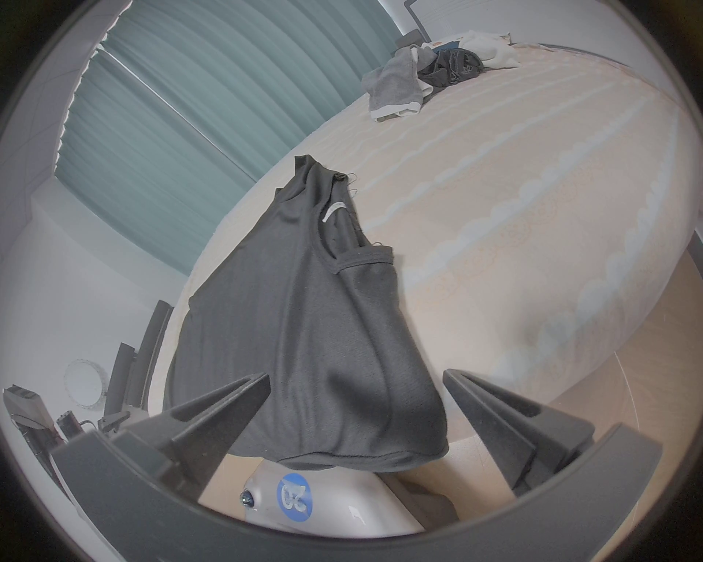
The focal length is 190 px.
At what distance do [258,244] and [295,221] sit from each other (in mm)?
107

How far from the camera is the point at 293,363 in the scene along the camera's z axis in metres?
0.143

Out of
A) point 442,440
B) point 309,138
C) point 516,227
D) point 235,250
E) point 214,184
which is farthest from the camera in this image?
point 214,184

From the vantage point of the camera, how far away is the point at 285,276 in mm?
215

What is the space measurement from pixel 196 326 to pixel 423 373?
468mm

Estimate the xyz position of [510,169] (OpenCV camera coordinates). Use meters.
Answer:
(0.131, -0.092, 0.112)

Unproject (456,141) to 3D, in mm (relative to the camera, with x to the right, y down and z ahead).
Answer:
(119, -158, 168)

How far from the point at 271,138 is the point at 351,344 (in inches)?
69.26

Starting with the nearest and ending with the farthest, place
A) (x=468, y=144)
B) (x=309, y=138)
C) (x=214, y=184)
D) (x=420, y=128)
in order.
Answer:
(x=468, y=144) → (x=420, y=128) → (x=309, y=138) → (x=214, y=184)

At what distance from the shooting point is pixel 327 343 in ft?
0.440

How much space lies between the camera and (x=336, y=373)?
0.119 m

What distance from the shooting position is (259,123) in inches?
44.44

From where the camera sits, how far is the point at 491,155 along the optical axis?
0.130m

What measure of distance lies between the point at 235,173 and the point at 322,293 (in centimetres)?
184.3

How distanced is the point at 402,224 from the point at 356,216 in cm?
6.1

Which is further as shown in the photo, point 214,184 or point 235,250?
point 214,184

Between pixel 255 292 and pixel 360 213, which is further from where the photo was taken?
pixel 255 292

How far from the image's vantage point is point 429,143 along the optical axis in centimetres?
19.4

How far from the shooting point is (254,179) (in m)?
1.468

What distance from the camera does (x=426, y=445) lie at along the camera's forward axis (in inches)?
2.80

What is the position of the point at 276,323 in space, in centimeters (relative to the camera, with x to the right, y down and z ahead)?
(-7.6, 4.3, 18.1)

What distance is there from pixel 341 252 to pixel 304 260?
5.4 centimetres

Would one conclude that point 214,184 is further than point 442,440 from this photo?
Yes
